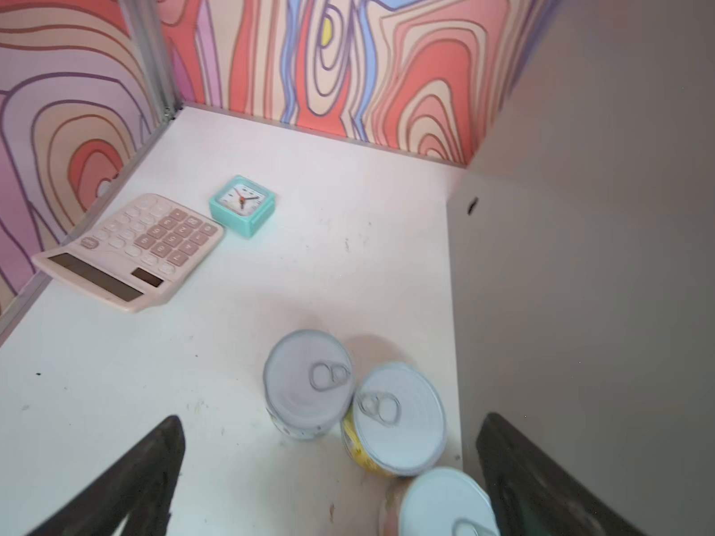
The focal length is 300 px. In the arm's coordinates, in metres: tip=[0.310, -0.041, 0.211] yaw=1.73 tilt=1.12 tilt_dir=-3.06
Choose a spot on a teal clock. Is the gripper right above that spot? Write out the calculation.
Teal clock: pixel (242, 203)
Spot straight below the gripper: (290, 480)
Offset right in the picture ≈ -0.081 m
Offset up in the picture ≈ 0.267 m
Picture right, in the arm's axes = (cos(yaw), sin(yaw)) = (cos(1.73), sin(1.73)) = (-0.159, 0.987)
Picture up, in the arm's axes = (-sin(yaw), cos(yaw)) = (-0.987, -0.159)
Move = offset right · picture right + offset up · picture up = -0.081 · (-0.159, 0.987) + 0.267 · (-0.987, -0.159) = (-0.251, -0.122) m
Target = tip + move = (0.310, -0.041) + (-0.251, -0.122) = (0.059, -0.163) m
Distance to move = √((-0.251)² + (-0.122)²) = 0.279 m
Lined up (within 0.02 m)? 0.279 ≥ 0.02, so no
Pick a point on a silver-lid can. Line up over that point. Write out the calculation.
Silver-lid can: pixel (307, 376)
Spot straight below the gripper: (290, 480)
Offset right in the picture ≈ 0.006 m
Offset up in the picture ≈ 0.061 m
Picture right, in the arm's axes = (cos(yaw), sin(yaw)) = (cos(1.73), sin(1.73)) = (-0.159, 0.987)
Picture up, in the arm's axes = (-sin(yaw), cos(yaw)) = (-0.987, -0.159)
Move = offset right · picture right + offset up · picture up = 0.006 · (-0.159, 0.987) + 0.061 · (-0.987, -0.159) = (-0.061, -0.004) m
Target = tip + move = (0.310, -0.041) + (-0.061, -0.004) = (0.249, -0.045) m
Distance to move = √((-0.061)² + (-0.004)²) = 0.061 m
Lined up before moving (within 0.02 m)? 0.061 ≥ 0.02, so no
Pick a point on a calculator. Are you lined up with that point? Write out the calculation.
Calculator: pixel (128, 263)
Spot straight below the gripper: (290, 480)
Offset right in the picture ≈ -0.182 m
Offset up in the picture ≈ 0.175 m
Picture right, in the arm's axes = (cos(yaw), sin(yaw)) = (cos(1.73), sin(1.73)) = (-0.159, 0.987)
Picture up, in the arm's axes = (-sin(yaw), cos(yaw)) = (-0.987, -0.159)
Move = offset right · picture right + offset up · picture up = -0.182 · (-0.159, 0.987) + 0.175 · (-0.987, -0.159) = (-0.144, -0.207) m
Target = tip + move = (0.310, -0.041) + (-0.144, -0.207) = (0.166, -0.248) m
Distance to move = √((-0.144)² + (-0.207)²) = 0.252 m
Lined up (within 0.02 m)? 0.252 ≥ 0.02, so no
